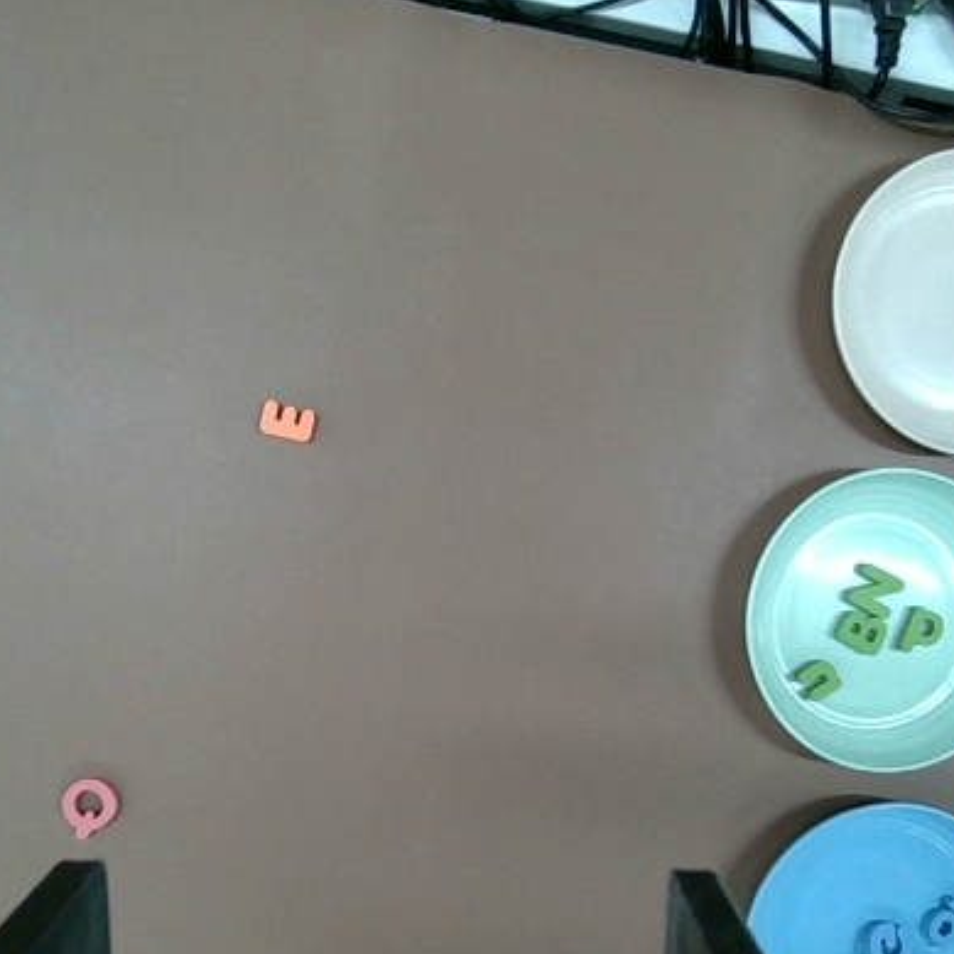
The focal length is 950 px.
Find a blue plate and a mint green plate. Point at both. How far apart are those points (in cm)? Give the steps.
Blue plate: at (891, 906), depth ≈ 63.8 cm
Mint green plate: at (896, 709), depth ≈ 63.3 cm
Difference in the image plane ≈ 13.4 cm
Depth difference = 63.8 - 63.3 = 0.5 cm
Total distance = √(difference in the image plane² + depth difference²) = √(13.4² + 0.5²) = 13.4 cm
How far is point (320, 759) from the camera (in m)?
0.61
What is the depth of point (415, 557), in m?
0.61
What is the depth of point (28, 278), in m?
0.58
